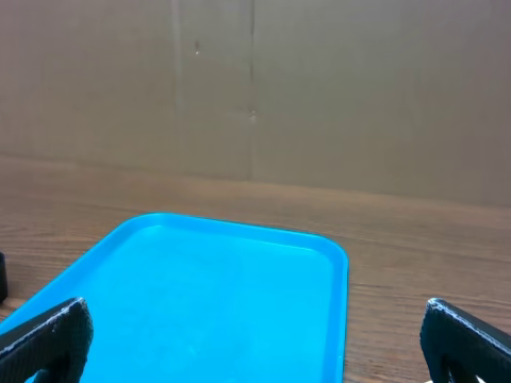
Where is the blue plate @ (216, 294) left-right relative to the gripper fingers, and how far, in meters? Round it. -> Left 0.04 metres
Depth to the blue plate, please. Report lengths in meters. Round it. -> 0.37 metres
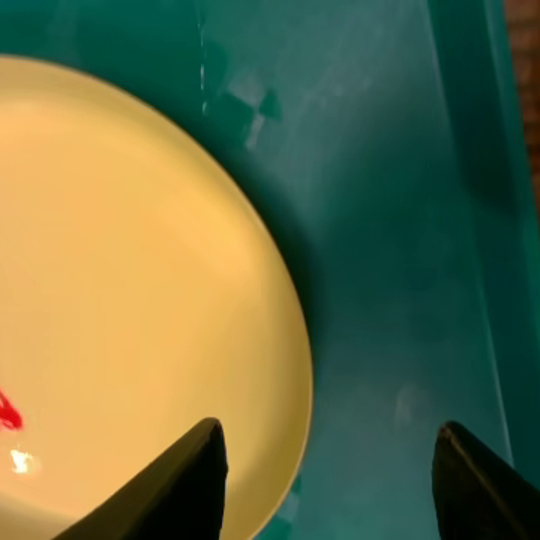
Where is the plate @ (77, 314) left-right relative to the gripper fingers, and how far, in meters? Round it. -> Left 0.09 metres
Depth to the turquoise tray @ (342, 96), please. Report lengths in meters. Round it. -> 0.15 metres
